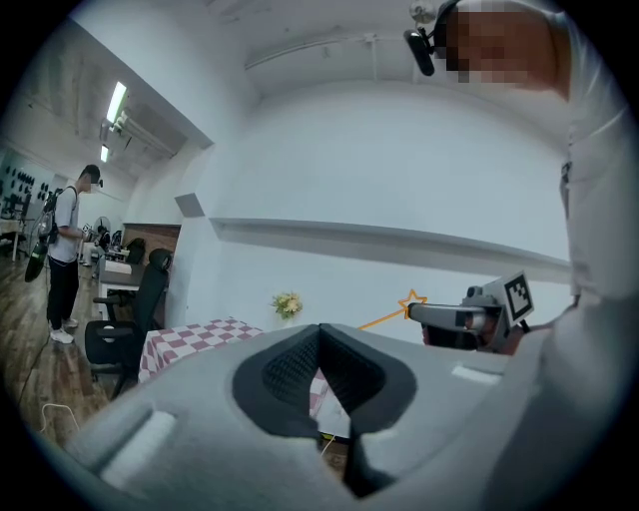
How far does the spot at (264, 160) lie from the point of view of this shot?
That's 101.0 cm.
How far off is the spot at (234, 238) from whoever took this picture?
Close to 114.1 cm.
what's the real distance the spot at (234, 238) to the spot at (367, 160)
114.0 cm
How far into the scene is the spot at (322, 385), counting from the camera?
About 52.0 cm.
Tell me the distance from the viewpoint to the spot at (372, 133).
About 83.2 cm from the camera.
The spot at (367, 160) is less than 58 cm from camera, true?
no
